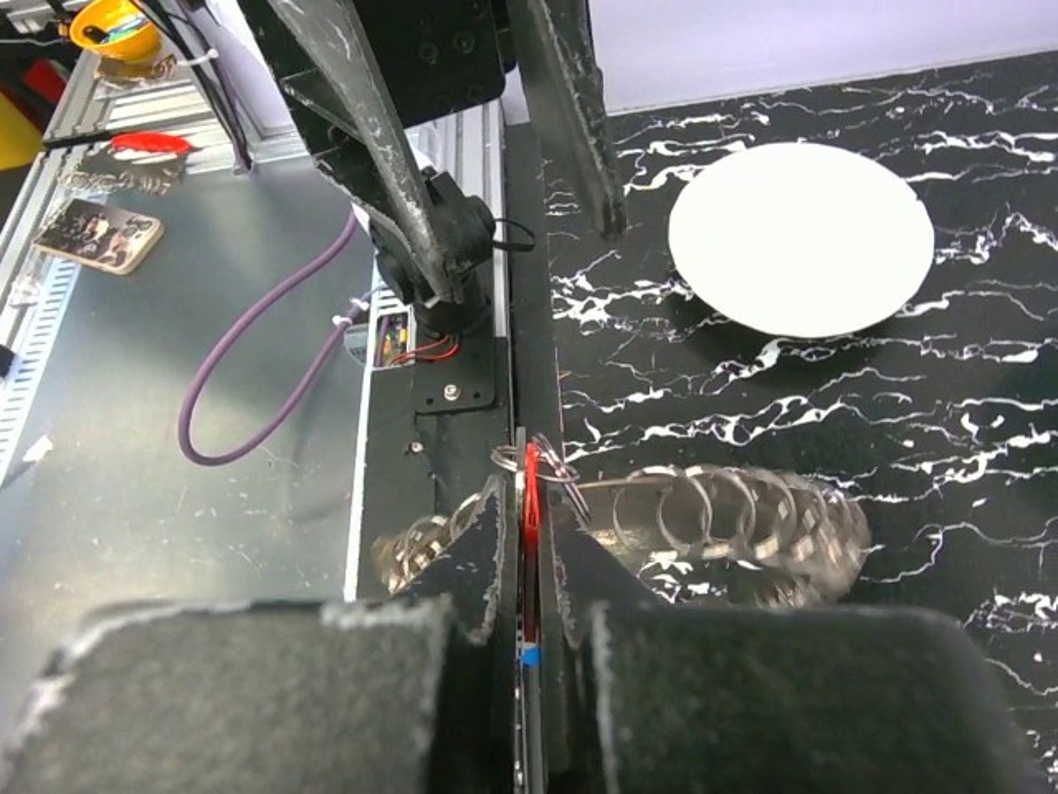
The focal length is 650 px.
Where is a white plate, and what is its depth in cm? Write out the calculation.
Pixel: (802, 240)
Opposite edges: (670, 239), (933, 239)
Span in pixels = 933 - 670 = 263 px
Real span: about 20.5 cm
Distance from the camera = focal length * real span / span in pixels = 650 * 20.5 / 263 = 50.7 cm
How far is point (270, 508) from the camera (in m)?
0.53
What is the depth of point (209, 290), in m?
0.65
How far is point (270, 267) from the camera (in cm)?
65.3
